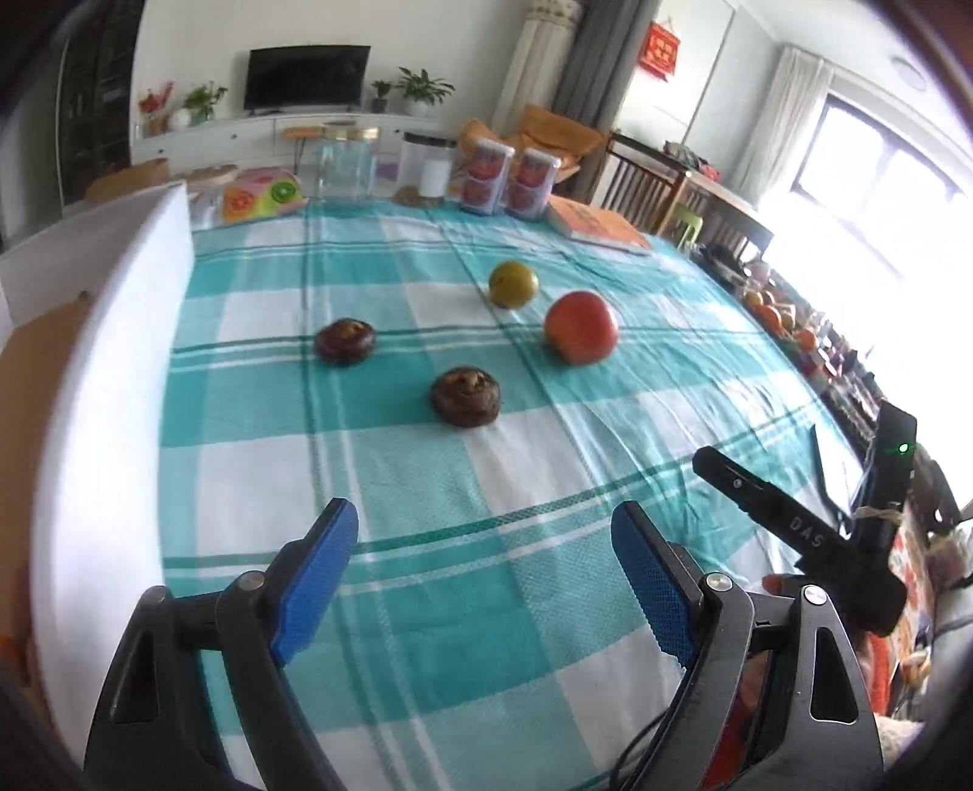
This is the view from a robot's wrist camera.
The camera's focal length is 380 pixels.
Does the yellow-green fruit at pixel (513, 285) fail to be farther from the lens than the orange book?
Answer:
Yes
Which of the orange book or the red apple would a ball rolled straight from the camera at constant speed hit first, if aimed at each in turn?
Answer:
The red apple
